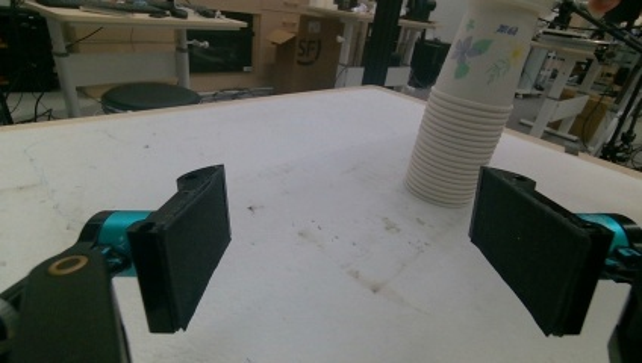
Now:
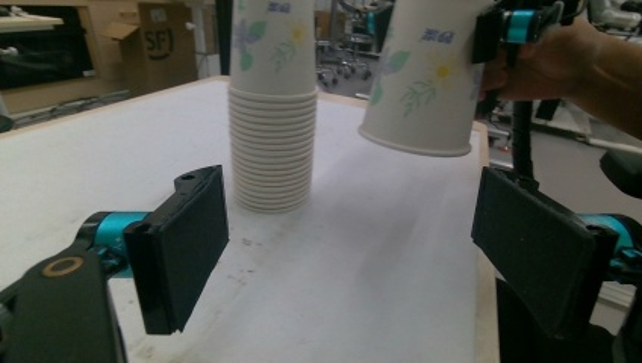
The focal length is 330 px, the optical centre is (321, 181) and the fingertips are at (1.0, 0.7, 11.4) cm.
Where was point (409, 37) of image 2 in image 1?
out of view
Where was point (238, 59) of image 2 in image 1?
[454, 68]
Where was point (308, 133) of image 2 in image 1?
[494, 142]
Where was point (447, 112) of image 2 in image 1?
out of view
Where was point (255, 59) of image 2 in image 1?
[470, 70]
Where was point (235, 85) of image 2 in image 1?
[442, 89]
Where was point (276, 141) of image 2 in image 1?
[466, 143]
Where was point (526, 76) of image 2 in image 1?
out of view
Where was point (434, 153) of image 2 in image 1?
out of view
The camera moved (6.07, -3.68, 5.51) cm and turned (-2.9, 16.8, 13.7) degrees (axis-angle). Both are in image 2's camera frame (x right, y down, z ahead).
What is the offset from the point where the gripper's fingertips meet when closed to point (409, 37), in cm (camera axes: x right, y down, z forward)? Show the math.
Same point in image 1: out of view, so can't triangulate
Estimated depth ≈ 17.1 cm
Right of the camera = (x - centre x) * depth / focal length = (409 - 321) * 17.1 / 330 = 4.6 cm
Down from the camera = (y - centre y) * depth / focal length = (37 - 181) * 17.1 / 330 = -7.5 cm
Offset = (right, down, depth) - fingertips = (4.6, -7.5, 17.1) - (1.0, 0.7, 11.4) = (3.6, -8.2, 5.7) cm
Between the fingers? no
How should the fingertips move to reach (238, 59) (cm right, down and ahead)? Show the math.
Same point in image 1: (454, 68)
Lens distortion: small
Corrected for the turn = (454, 68) rotated by (2.9, -16.8, -13.7) degrees = (323, 40)
Shift in x = 323 - 238 = 85 px
Pixels from centre = 323 - 321 = 2 px
Depth = (focal length * move right - pixels from centre * move ahead) / shift = (330 * 6.07 - 2 * 5.51) / 85 = (2003.1 - 11.02) / 85 = 1992.08 / 85 = 23.4 cm
Right of the camera = (x - centre x) * depth / focal length = (238 - 321) * 23.4 / 330 = -5.9 cm
Down from the camera = (y - centre y) * depth / focal length = (59 - 181) * 23.4 / 330 = -8.7 cm
Offset = (right, down, depth) - fingertips = (-5.9, -8.7, 23.4) - (1.0, 0.7, 11.4) = (-6.9, -9.4, 12.0) cm
Between the fingers? no
